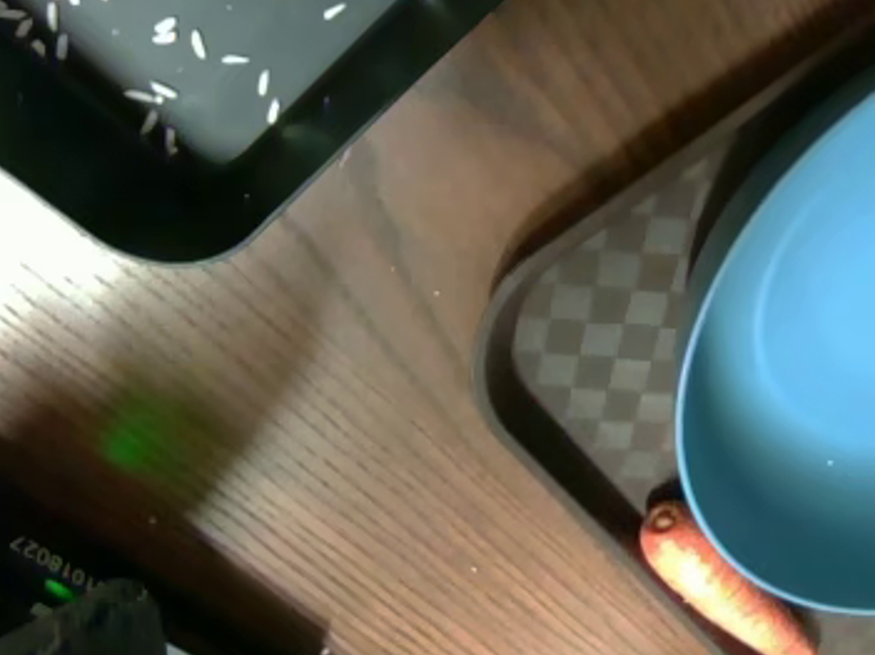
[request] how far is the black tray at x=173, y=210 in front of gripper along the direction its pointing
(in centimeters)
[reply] 12.0 cm
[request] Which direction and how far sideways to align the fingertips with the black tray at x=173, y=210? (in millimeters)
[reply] left by 88 mm
